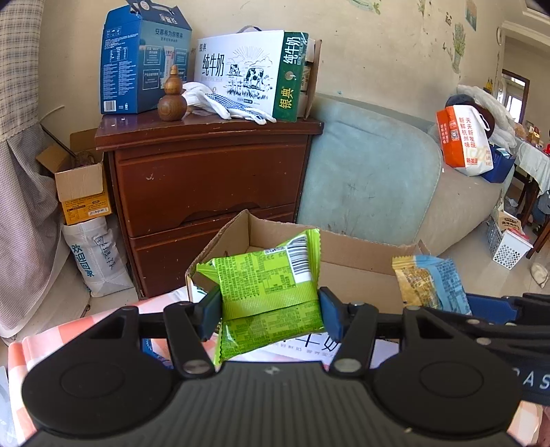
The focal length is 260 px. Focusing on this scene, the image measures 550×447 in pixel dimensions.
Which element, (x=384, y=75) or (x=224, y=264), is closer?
(x=224, y=264)

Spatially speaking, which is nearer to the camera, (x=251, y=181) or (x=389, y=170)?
(x=389, y=170)

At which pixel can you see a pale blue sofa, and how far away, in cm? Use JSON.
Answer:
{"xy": [370, 179], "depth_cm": 48.9}

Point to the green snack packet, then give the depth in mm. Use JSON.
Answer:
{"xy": [266, 292], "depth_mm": 135}

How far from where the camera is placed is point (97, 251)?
0.555m

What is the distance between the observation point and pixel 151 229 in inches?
19.28

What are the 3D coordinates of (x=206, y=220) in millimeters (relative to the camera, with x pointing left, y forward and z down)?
(145, 555, -23)

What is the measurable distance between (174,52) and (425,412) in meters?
0.747

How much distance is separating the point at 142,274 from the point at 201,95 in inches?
16.29

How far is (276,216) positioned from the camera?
672 millimetres

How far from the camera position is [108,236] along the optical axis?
56.7cm

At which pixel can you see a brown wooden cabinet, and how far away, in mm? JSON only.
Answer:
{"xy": [206, 172], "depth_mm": 491}

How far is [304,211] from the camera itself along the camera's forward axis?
0.697 m

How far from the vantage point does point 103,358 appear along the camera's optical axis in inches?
2.14

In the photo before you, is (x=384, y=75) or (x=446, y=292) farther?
(x=384, y=75)

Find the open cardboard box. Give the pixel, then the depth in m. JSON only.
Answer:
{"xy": [356, 271], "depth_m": 0.399}

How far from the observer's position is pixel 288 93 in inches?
17.99

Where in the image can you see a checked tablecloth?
(20, 347)

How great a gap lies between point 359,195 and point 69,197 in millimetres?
644

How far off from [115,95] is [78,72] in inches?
10.22

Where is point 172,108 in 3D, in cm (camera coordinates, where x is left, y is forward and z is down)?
(17.7, 39.7, -21.8)

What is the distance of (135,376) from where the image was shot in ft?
0.167
